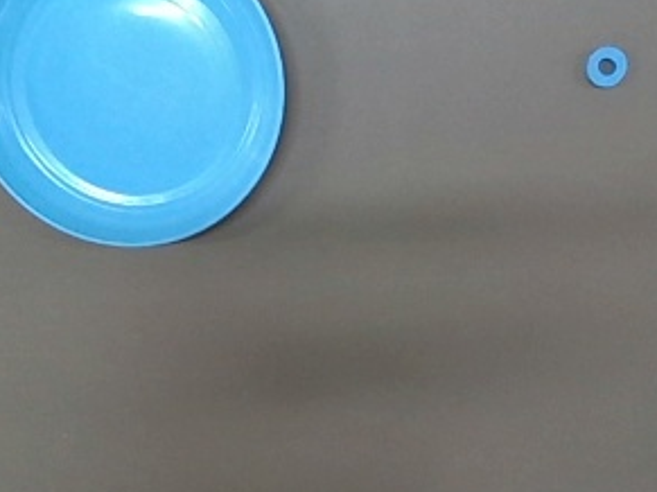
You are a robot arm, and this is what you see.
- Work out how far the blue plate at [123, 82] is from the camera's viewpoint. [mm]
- The depth is 552 mm.
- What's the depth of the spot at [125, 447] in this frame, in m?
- The camera is 0.620 m from the spot at [125, 447].
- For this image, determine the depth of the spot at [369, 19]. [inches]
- 21.2 in from the camera.
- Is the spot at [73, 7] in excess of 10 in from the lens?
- yes
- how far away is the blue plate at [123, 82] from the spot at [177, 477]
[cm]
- About 27.6 cm, straight-line.
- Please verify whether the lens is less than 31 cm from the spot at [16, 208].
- no
